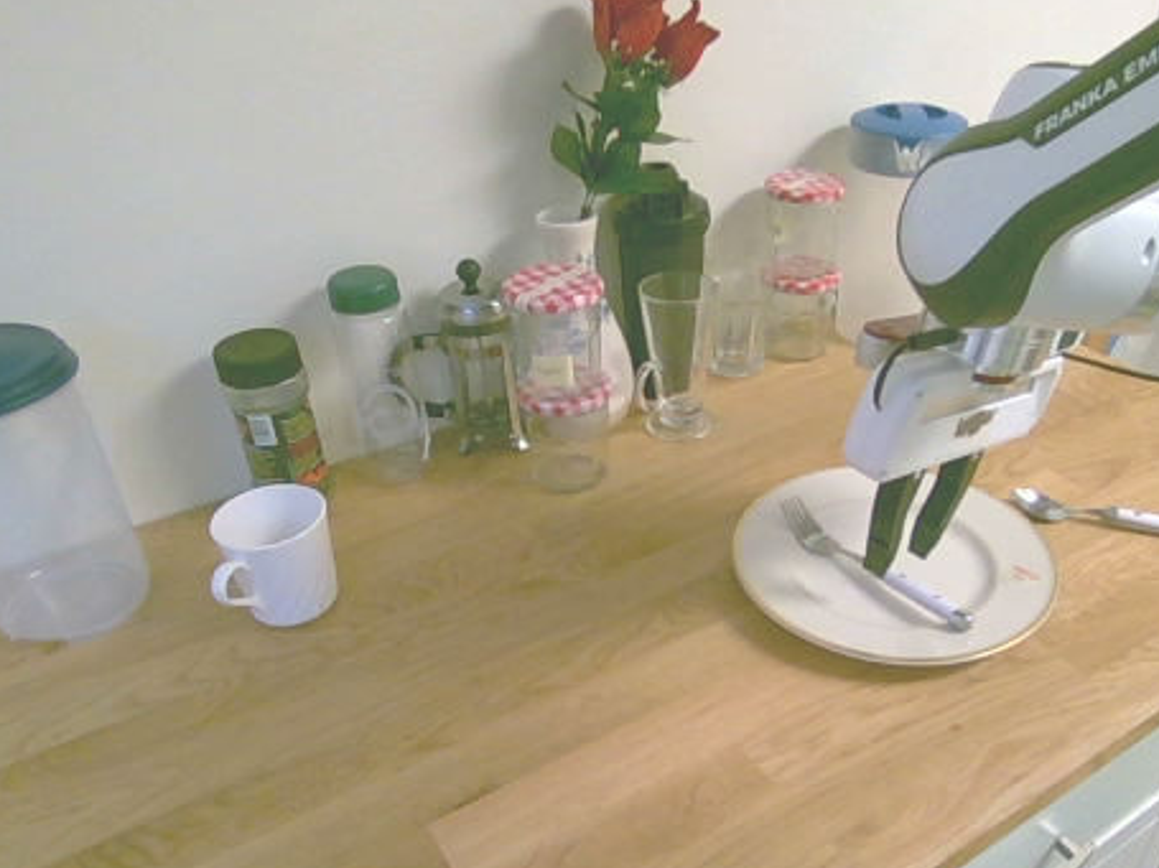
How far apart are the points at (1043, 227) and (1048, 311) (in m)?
0.066
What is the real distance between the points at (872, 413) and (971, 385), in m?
0.077
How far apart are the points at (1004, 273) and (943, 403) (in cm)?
17.6
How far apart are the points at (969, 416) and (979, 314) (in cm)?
18.2
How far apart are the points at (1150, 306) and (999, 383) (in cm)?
13.6
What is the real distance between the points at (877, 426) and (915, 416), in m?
0.027
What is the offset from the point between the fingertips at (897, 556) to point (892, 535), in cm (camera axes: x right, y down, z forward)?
-1.4, -1.5, -4.2
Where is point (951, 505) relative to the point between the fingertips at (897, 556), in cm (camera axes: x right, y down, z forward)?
3.7, -3.8, -1.4
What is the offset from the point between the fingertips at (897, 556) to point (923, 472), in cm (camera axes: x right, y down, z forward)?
0.1, -5.9, -6.9
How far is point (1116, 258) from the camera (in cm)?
49.7
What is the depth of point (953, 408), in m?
0.663
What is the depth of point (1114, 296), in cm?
51.2
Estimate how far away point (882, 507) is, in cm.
71.6
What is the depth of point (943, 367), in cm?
63.1
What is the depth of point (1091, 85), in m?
0.429
